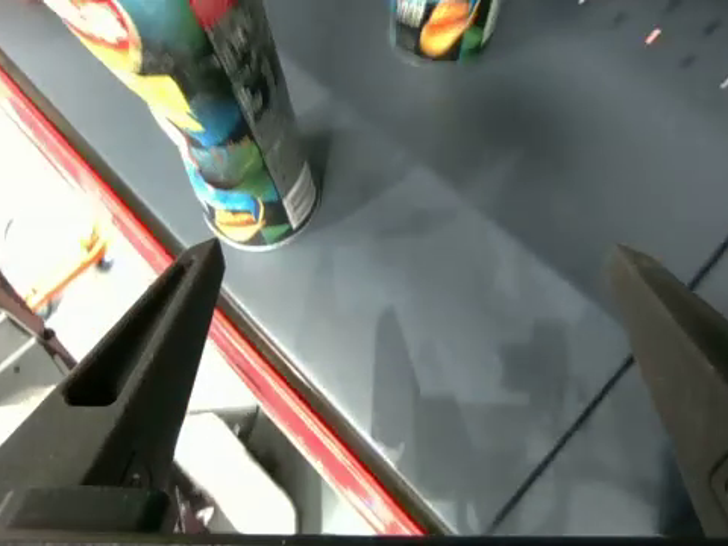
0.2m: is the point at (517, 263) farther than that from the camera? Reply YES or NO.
YES

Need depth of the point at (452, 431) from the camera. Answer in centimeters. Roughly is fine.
Roughly 25cm.

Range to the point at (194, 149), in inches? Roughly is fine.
Approximately 8in.

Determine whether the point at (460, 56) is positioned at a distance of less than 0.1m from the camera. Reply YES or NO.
NO

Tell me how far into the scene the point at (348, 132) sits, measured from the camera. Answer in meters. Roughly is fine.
About 0.31m.

